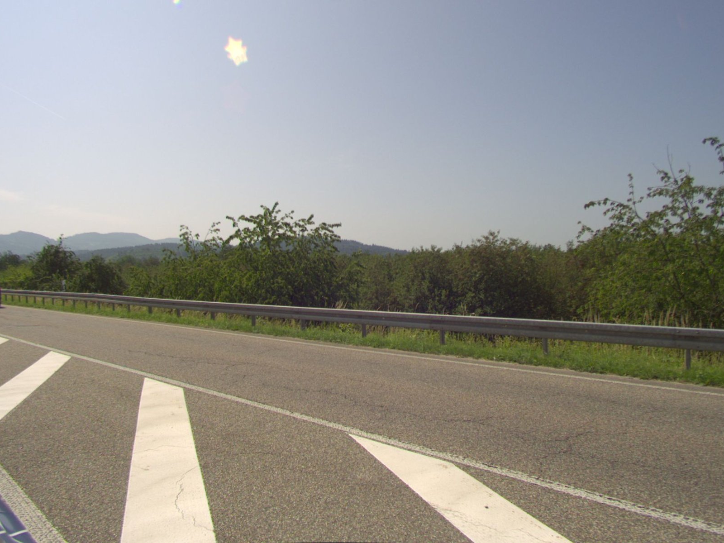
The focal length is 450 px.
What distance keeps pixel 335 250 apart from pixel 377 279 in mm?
11061

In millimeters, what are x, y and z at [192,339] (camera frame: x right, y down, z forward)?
(-4209, 1645, 11021)

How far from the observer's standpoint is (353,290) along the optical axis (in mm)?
21987

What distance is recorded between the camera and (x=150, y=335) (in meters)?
11.9

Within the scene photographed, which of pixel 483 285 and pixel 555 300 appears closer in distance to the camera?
pixel 555 300

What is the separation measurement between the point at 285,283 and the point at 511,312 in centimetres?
1461

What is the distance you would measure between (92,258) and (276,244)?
2654 cm

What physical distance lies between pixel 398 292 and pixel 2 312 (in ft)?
72.2

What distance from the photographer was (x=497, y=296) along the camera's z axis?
26255mm

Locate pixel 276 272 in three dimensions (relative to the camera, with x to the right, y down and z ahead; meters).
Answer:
(-4.23, 0.04, 22.23)

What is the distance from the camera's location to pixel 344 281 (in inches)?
902

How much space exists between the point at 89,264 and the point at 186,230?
756 inches

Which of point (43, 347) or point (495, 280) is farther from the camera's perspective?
point (495, 280)

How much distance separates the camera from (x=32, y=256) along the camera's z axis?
1815 inches

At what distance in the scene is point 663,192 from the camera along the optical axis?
41.2 ft

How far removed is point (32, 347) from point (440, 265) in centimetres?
2438

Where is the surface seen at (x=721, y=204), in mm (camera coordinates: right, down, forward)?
(9567, -1745, 12555)

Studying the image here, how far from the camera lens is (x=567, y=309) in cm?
2552

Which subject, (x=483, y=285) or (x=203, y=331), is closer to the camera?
(x=203, y=331)

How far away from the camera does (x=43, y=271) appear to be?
149 feet

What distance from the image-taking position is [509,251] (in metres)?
27.6

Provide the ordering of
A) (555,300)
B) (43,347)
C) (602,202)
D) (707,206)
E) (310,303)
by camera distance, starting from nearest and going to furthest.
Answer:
(43,347) < (602,202) < (707,206) < (310,303) < (555,300)

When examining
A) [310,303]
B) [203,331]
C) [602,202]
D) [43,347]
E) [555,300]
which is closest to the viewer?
[43,347]
